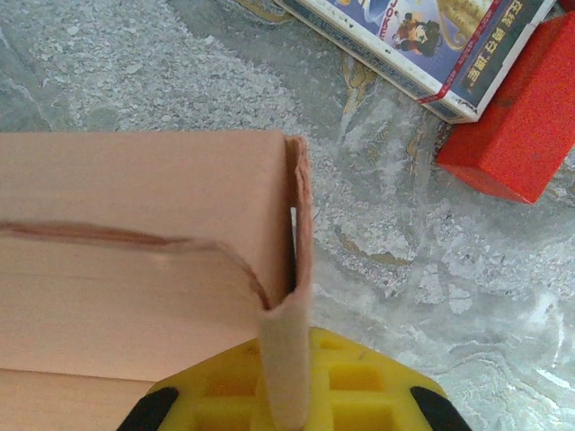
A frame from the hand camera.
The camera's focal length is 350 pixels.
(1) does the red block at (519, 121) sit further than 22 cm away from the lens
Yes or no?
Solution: No
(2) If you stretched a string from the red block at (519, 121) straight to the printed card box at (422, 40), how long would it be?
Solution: Just about 4.4 cm.
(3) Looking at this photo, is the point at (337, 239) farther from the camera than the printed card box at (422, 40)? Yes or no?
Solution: Yes
